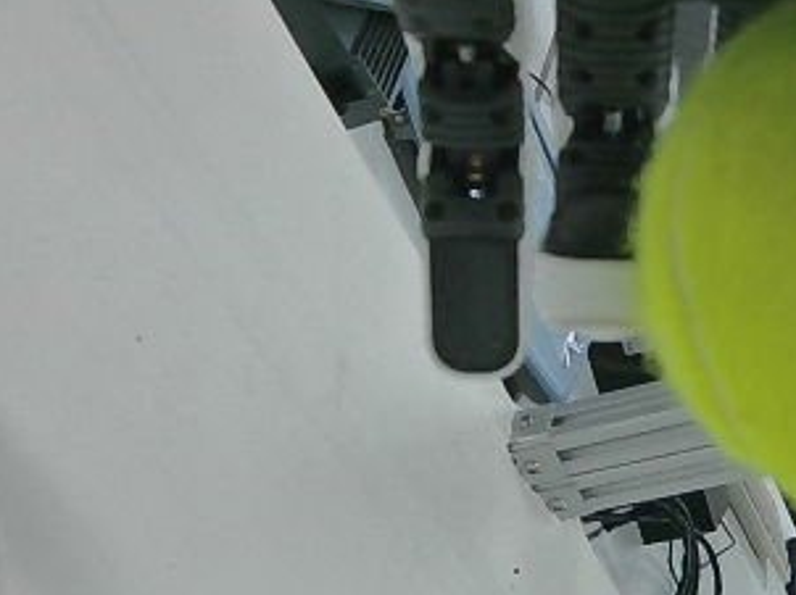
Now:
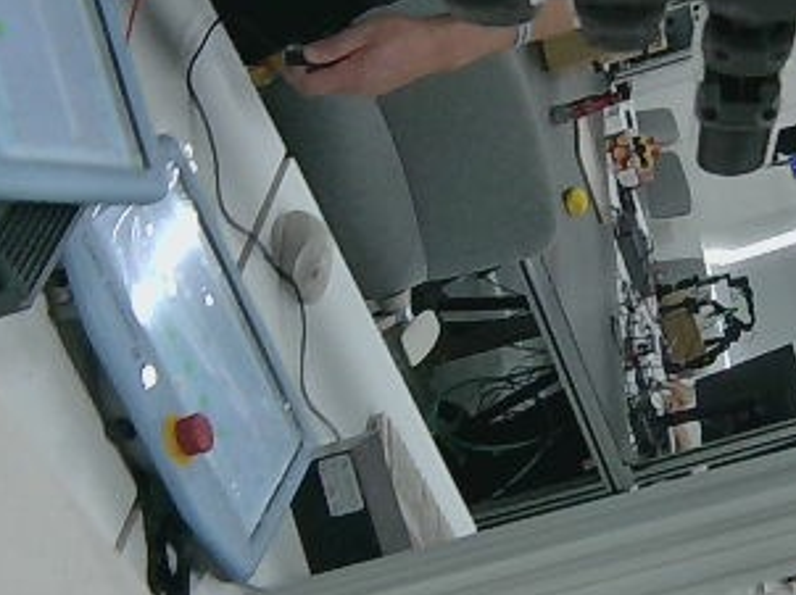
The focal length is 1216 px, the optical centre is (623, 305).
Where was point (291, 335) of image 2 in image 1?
hidden
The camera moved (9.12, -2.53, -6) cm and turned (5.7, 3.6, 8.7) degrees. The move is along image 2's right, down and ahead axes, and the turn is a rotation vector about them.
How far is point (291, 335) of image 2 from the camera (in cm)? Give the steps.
In image 1: hidden, so can't triangulate
Depth by eye ≈ 100.7 cm
